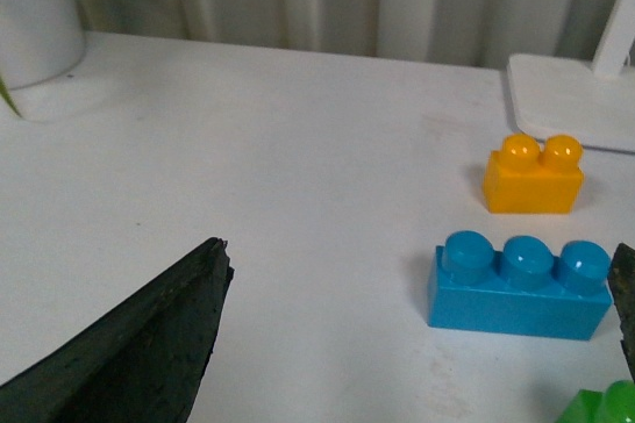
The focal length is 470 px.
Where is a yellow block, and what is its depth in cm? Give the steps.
Pixel: (533, 176)
Endpoints: (485, 173), (583, 173)
Size in the image = 583 - 485 = 98 px
Actual size: about 7.1 cm
Depth = focal length * actual size / size in the image = 470 * 7.1 / 98 = 34.1 cm
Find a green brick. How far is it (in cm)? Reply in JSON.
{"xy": [605, 418], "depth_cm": 18.8}
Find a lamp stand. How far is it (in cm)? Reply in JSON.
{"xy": [623, 107], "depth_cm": 47.5}
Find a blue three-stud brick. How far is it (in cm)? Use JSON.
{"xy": [516, 286], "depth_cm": 25.1}
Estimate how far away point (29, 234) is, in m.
0.33
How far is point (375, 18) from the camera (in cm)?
64.6
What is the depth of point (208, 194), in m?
0.37
